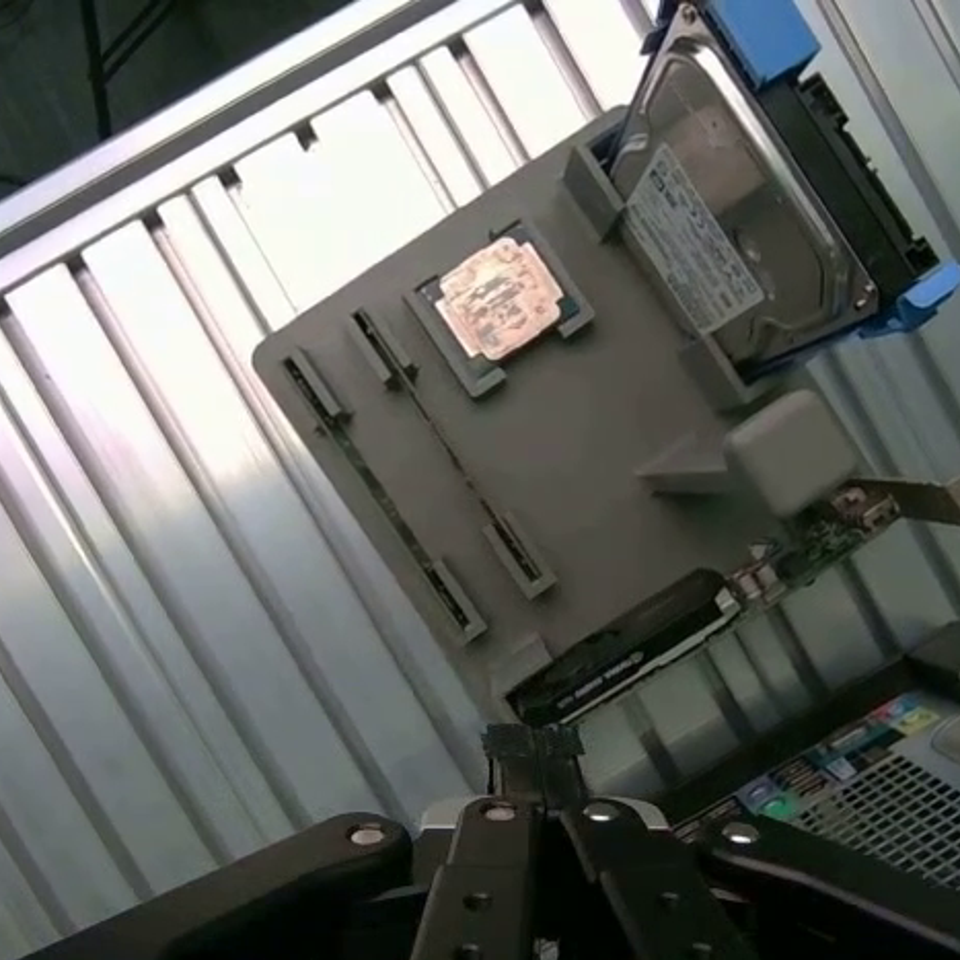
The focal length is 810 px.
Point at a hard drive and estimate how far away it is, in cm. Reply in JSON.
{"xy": [730, 231], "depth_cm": 26.1}
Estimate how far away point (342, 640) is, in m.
0.37
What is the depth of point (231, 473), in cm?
36.8
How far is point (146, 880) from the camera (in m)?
0.37
